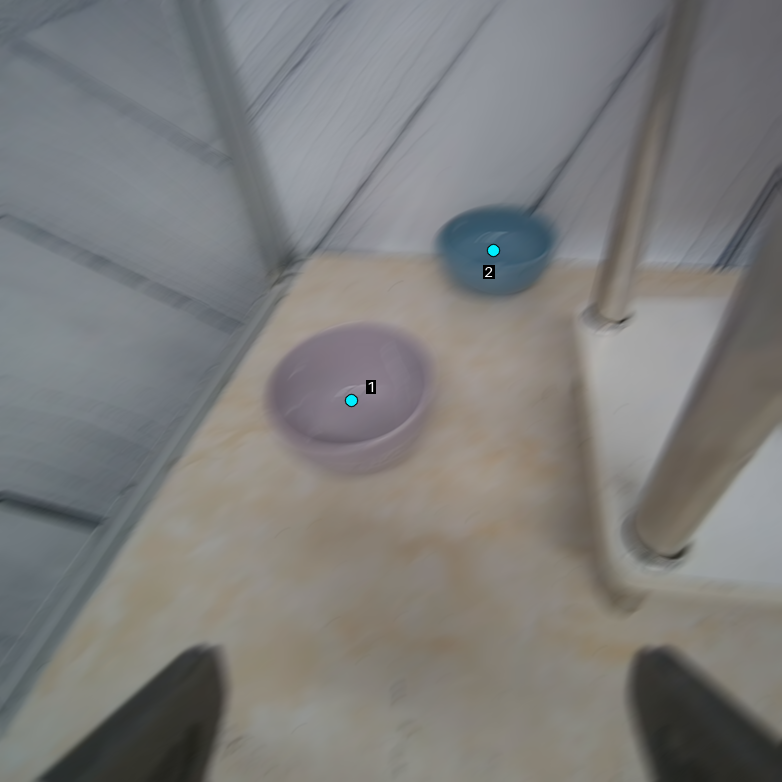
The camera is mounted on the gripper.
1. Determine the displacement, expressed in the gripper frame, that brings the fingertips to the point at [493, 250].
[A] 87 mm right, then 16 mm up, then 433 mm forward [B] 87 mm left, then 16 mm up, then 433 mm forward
A
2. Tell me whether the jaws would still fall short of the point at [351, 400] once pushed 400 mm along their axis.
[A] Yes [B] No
B
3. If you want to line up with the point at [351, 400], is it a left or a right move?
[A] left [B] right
A
